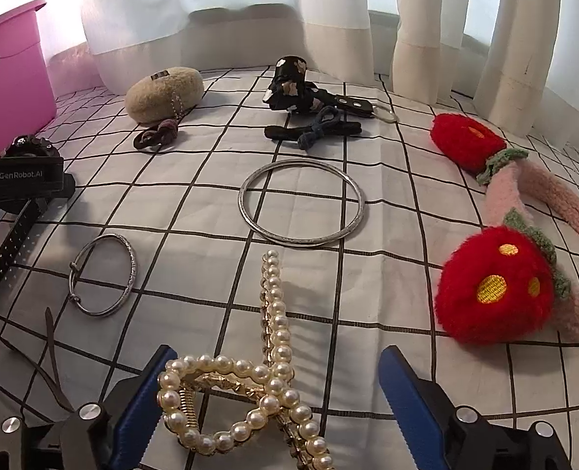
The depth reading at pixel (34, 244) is sixteen centimetres.
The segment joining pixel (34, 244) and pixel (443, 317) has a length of twenty-five centimetres.
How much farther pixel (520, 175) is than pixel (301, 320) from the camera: four centimetres.
